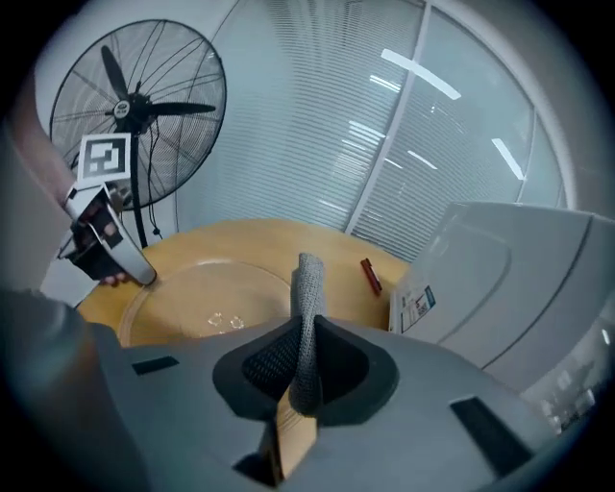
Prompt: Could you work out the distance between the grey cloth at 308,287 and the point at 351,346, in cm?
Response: 5.3 centimeters

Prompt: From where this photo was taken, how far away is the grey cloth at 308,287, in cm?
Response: 10.8 centimeters

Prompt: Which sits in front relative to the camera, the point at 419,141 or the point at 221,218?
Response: the point at 419,141

